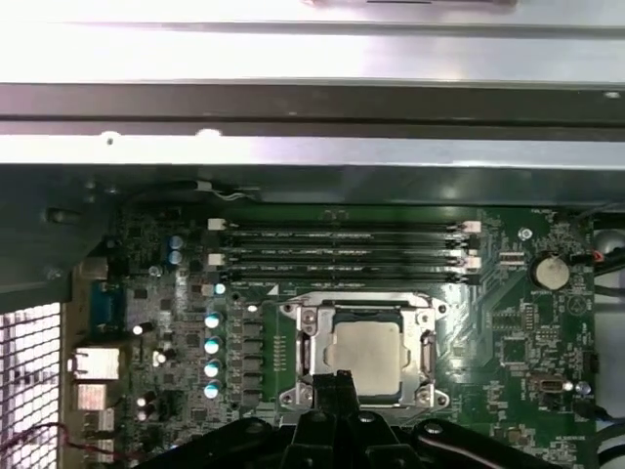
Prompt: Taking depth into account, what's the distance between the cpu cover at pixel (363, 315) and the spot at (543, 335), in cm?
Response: about 11.3 cm

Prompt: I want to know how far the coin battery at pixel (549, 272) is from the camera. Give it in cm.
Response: about 23.2 cm

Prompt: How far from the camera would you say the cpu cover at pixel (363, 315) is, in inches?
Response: about 9.1 in

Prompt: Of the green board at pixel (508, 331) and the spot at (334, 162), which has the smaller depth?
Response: the spot at (334, 162)

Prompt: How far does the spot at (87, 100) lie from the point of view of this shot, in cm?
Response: about 8.9 cm

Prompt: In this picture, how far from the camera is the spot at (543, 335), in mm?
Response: about 237 mm

